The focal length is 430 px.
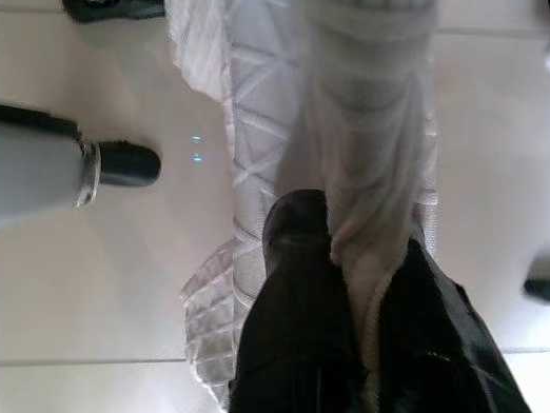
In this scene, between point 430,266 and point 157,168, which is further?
point 157,168

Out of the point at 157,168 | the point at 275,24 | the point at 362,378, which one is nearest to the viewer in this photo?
the point at 362,378

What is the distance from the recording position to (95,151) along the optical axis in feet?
1.337

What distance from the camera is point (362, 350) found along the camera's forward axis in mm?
64

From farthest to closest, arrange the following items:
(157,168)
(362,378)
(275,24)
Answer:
(157,168), (275,24), (362,378)

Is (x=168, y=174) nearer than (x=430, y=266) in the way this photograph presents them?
No

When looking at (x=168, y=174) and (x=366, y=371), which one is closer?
(x=366, y=371)

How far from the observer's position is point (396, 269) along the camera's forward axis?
63 mm

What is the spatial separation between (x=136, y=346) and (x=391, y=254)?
29.41 inches

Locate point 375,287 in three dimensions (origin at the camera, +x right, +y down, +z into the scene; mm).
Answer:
(15, 12, 64)

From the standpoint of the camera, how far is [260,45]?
110 millimetres

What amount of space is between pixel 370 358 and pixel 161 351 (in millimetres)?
736

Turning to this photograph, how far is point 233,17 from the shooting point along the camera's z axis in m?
0.112

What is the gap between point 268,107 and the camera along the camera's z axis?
0.111 meters

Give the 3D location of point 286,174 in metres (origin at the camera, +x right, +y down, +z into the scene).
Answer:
(0.003, -0.009, 0.112)

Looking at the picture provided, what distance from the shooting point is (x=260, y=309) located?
61mm

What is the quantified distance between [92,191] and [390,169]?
38.9 cm

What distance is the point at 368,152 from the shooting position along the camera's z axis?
2.39 inches

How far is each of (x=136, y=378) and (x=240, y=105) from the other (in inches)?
28.98

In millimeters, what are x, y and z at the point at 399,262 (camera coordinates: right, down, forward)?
(19, 8, 64)

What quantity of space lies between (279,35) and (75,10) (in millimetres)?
651

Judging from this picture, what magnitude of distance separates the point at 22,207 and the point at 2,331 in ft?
1.747

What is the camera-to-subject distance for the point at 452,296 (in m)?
0.061
